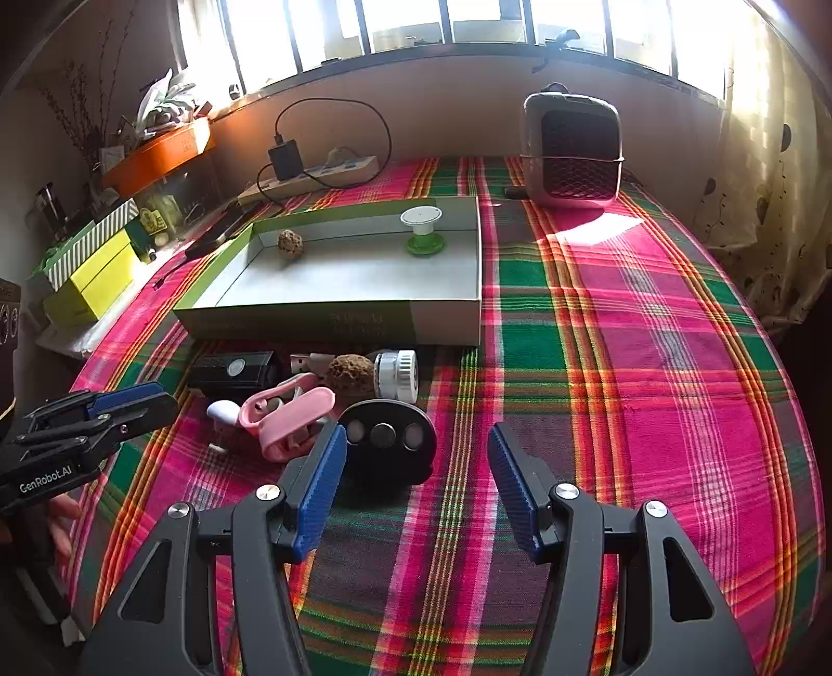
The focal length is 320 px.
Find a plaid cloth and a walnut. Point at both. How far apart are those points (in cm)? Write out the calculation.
Plaid cloth: pixel (625, 360), depth ~ 16.4 cm
Walnut: pixel (348, 374), depth ~ 15.4 cm
Gap in the image plane ~ 16.1 cm
Depth gap = 16.4 - 15.4 = 1.0 cm
Straight-line distance = sqrt(gap in the image plane**2 + depth gap**2) = sqrt(16.1**2 + 1.0**2) = 16.1 cm
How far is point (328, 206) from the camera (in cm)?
38.4
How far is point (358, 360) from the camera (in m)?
0.159
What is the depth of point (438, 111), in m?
0.437
